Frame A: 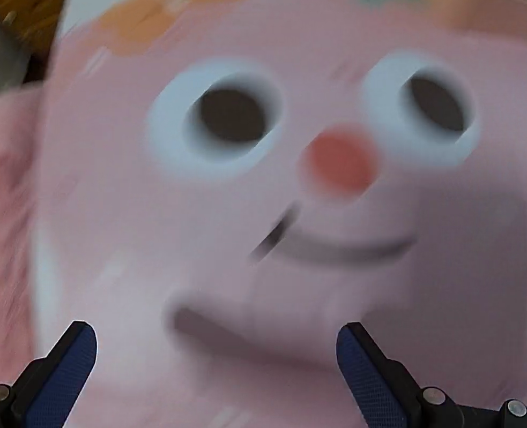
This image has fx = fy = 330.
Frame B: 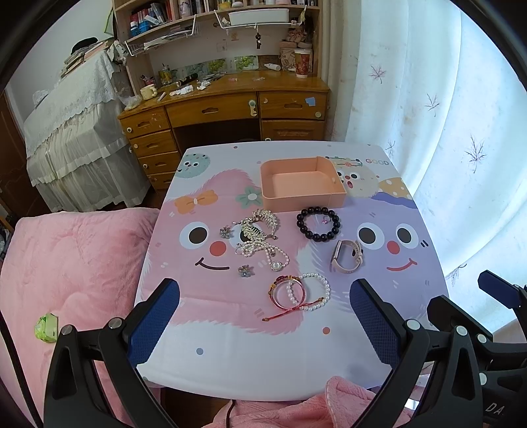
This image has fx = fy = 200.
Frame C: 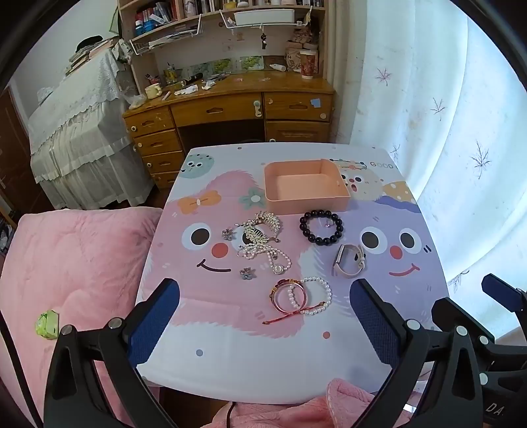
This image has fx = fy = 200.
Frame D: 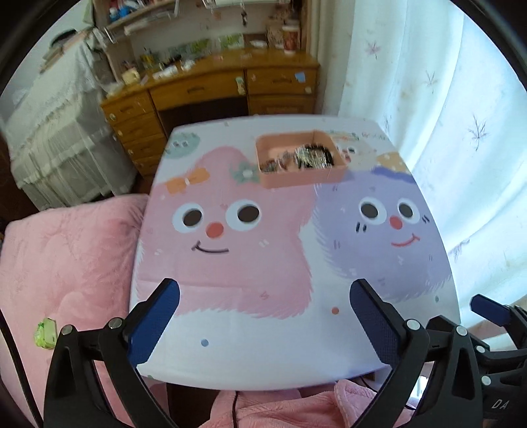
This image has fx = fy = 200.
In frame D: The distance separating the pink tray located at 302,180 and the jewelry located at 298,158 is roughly 0.065 m.
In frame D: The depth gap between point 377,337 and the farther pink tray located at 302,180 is 0.324 m.
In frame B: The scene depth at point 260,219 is 0.425 m.
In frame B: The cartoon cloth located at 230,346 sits 0.284 m from the camera.
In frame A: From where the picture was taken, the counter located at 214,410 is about 0.133 m away.
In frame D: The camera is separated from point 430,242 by 0.329 m.
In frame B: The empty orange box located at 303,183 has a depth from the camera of 0.483 m.
